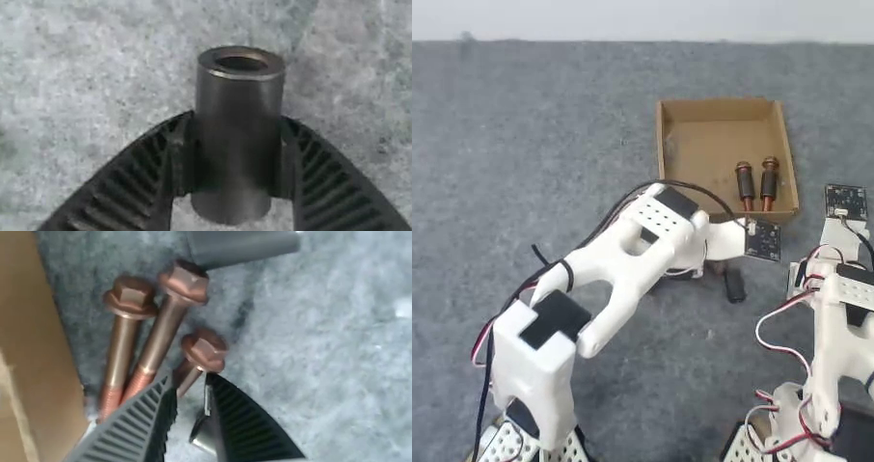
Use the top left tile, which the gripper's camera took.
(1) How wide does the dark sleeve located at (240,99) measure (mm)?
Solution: About 19 millimetres, judging by the image.
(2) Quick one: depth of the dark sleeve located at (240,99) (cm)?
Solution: Approximately 10.7 centimetres.
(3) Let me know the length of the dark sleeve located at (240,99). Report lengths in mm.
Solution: Maybe 39 millimetres.
